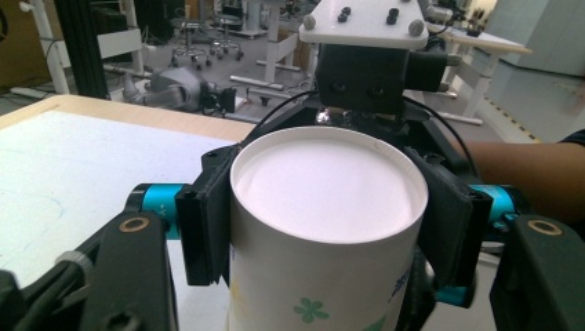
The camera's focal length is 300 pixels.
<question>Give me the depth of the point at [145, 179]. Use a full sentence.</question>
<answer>The z-distance from the camera to the point at [145, 179] is 14.5 inches.</answer>
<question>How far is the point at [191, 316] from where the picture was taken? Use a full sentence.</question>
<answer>Measured from the camera, the point at [191, 316] is 9.2 inches away.</answer>
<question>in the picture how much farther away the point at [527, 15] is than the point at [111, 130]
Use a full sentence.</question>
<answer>The range offset of the point at [527, 15] beyond the point at [111, 130] is 142.5 inches.</answer>
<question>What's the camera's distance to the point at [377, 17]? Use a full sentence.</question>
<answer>The scene depth at the point at [377, 17] is 5.1 inches.</answer>
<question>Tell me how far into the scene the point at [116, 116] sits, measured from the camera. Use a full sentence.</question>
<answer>In this image, the depth of the point at [116, 116] is roughly 20.8 inches.</answer>
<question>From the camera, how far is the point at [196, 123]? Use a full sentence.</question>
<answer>The distance between the lens and the point at [196, 123] is 21.4 inches.</answer>
